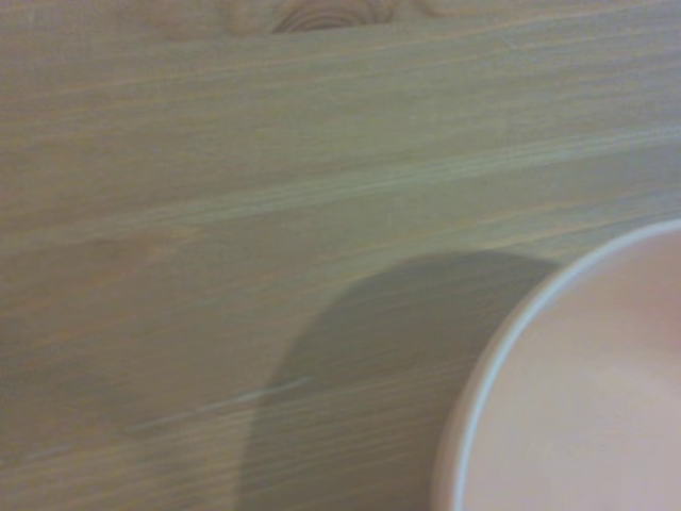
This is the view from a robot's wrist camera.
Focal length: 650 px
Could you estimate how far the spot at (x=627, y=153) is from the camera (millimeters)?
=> 193 millimeters
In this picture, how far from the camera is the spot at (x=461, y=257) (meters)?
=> 0.18 meters
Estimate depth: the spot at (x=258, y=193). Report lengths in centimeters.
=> 17 centimeters
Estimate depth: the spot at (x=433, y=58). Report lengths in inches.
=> 7 inches
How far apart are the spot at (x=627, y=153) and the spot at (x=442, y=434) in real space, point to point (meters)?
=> 0.10 meters
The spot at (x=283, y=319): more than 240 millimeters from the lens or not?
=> no
